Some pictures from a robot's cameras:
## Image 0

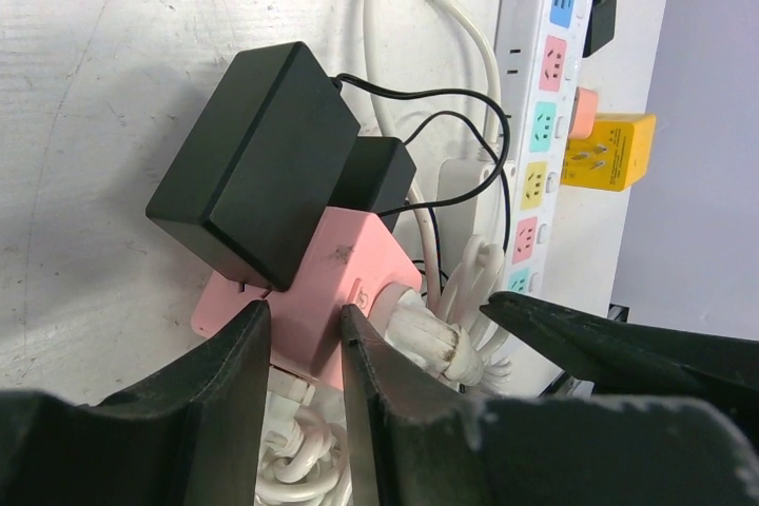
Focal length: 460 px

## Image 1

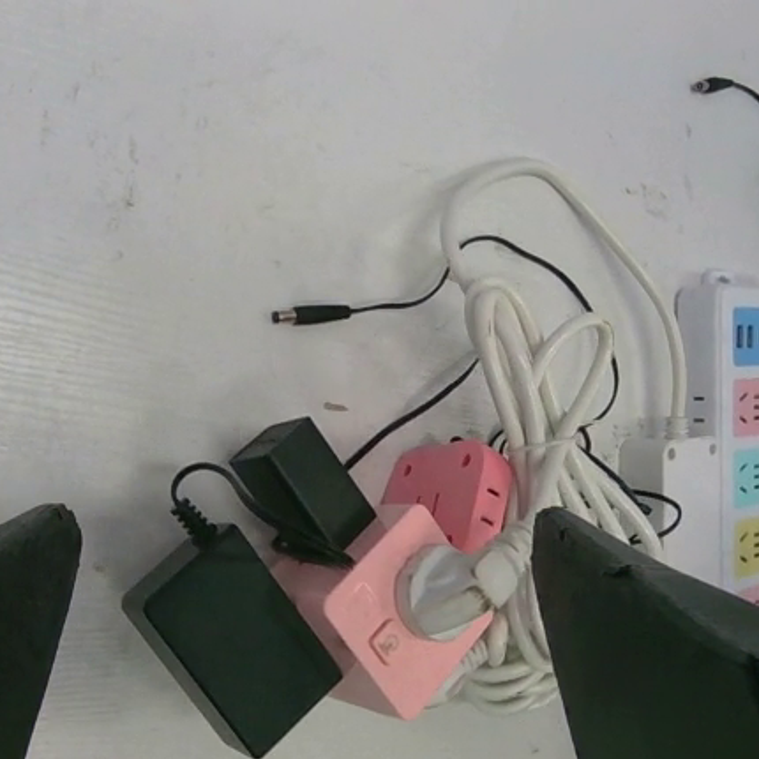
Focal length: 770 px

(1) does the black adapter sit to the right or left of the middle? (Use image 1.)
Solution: left
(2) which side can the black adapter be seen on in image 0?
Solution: left
